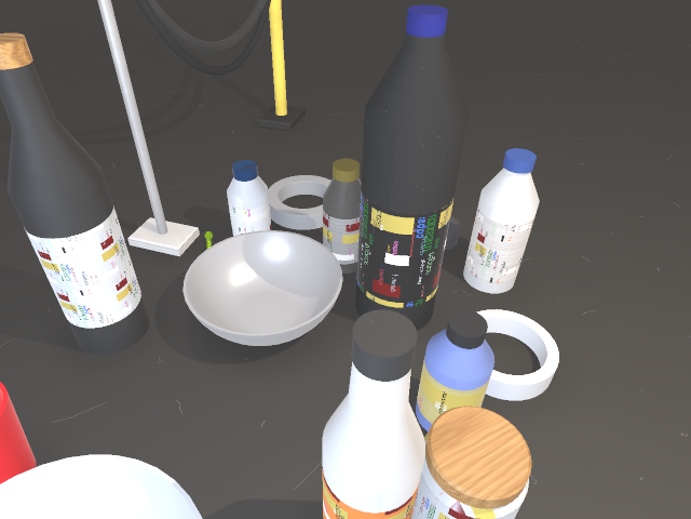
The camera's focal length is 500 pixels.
Q1. How far back from the lens is point x=117, y=229, in cm? Tell me briefly.
A1. 46.2 cm or so.

Q2. I need to know which is nearer the camera, point x=138, y=482 or point x=369, y=149. Answer in a sentence.
A2. Point x=138, y=482 sits closer.

Q3. Give me the depth of the bottle at x=409, y=172. (in cm) Answer in a sentence.
A3. The camera is 42.3 cm from the bottle at x=409, y=172.

Q4. I need to know which of point x=628, y=92 and point x=121, y=417 is farther from the camera. Answer in a sentence.
A4. Point x=628, y=92 sits farther back.

Q5. Does the gap between the lens and point x=499, y=237 exceed 26 cm? Reply YES or NO.
A5. YES

Q6. How far off is point x=298, y=183 from whoever took this picture, in cm? Tell me briefly.
A6. Maybe 74.9 cm.

Q7. How much is the distance from the bottle at x=409, y=172 to point x=499, y=237, in cm? Answer in a sentence.
A7. They're about 17.7 cm apart.

Q8. Find the distance between point x=121, y=417 and point x=628, y=92. (in cm) Tell me briefly.
A8. About 115.1 cm apart.

